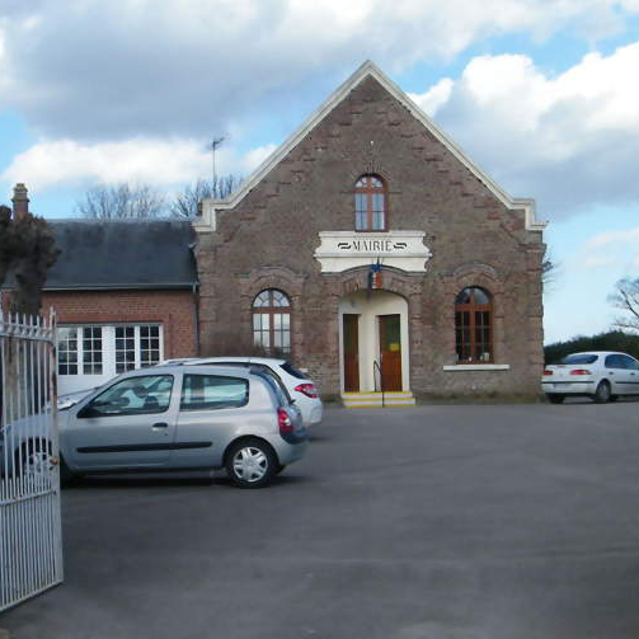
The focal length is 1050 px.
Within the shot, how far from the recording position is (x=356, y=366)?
31530 millimetres

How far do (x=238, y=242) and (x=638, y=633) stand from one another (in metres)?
23.8

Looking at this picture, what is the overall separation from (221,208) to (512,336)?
918 centimetres

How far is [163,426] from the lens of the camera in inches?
520

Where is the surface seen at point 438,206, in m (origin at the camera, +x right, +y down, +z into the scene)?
(3.47, -3.28, 30.44)

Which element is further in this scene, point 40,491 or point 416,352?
point 416,352

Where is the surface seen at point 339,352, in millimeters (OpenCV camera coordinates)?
(576, 937, 29675)

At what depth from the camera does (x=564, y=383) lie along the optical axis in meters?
30.5

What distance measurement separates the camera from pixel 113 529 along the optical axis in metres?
10.3

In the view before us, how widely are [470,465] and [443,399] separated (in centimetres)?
1472

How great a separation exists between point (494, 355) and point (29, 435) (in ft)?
79.9

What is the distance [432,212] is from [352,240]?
2.55 metres

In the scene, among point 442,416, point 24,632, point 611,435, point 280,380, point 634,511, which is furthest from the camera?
point 442,416

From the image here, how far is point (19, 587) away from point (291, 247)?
74.9 ft

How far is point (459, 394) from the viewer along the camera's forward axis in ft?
99.0

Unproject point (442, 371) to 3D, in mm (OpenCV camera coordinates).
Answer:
(3541, 1497, 30128)

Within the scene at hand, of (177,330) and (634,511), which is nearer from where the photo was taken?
(634,511)

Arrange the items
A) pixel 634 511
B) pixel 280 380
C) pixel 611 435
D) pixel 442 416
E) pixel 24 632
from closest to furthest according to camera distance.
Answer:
pixel 24 632 < pixel 634 511 < pixel 280 380 < pixel 611 435 < pixel 442 416

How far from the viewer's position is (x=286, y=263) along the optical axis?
29.6 m

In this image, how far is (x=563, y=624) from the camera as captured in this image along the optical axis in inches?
264

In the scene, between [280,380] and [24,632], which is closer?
[24,632]

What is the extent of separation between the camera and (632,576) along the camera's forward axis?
7957 millimetres

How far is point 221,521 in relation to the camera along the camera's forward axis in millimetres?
10745
